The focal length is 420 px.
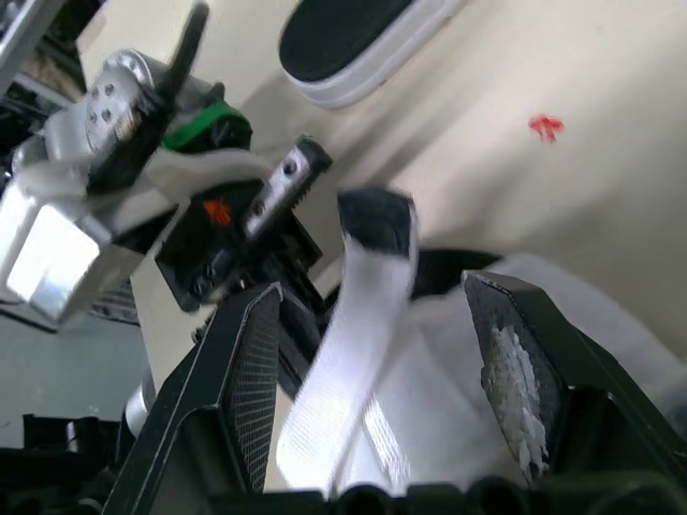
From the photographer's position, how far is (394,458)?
0.108 metres

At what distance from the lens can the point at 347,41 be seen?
0.709 ft

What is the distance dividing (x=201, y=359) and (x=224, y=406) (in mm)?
11

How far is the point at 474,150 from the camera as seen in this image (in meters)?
0.169

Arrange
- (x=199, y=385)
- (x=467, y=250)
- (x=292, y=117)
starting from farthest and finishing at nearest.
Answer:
(x=292, y=117) → (x=467, y=250) → (x=199, y=385)

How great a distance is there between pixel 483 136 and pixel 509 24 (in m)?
0.055

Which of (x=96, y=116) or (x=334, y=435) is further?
(x=96, y=116)

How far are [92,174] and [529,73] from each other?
0.160m

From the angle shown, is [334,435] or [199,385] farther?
[334,435]

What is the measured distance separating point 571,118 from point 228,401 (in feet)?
0.488

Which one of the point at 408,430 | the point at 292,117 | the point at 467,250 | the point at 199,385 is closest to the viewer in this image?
the point at 199,385

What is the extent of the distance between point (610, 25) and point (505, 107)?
43mm

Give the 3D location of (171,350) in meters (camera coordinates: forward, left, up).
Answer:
(0.258, 0.107, -0.057)

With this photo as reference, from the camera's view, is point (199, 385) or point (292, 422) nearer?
point (199, 385)

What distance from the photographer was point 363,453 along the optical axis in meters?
0.113

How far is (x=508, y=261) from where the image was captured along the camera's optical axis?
14.0 centimetres

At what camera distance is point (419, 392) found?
0.114 m

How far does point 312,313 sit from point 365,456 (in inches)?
2.57

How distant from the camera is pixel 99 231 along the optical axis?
0.113m

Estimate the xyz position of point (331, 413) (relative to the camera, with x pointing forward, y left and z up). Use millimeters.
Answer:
(116, 4, -43)

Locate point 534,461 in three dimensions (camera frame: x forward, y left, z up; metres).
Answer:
(0.070, -0.032, -0.034)

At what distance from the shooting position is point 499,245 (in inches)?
5.97

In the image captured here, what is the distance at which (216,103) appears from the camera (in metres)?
0.194
